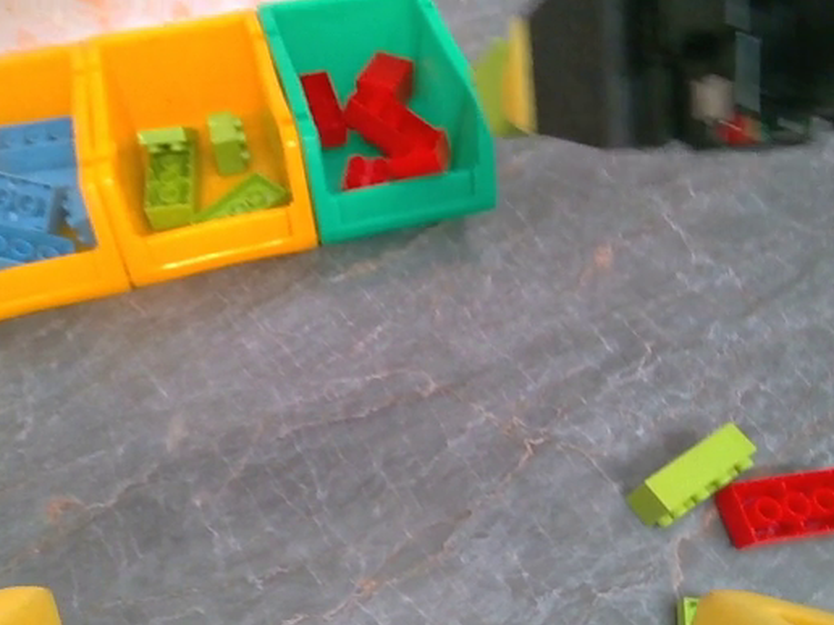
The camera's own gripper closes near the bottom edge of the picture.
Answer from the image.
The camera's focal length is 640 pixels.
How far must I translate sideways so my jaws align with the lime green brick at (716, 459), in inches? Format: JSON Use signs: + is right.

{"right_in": 7.1}

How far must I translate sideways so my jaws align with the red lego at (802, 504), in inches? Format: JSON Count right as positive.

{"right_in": 8.9}

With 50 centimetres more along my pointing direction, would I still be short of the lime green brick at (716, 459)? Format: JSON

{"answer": false}

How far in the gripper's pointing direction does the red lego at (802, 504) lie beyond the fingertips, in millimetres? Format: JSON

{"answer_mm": 206}

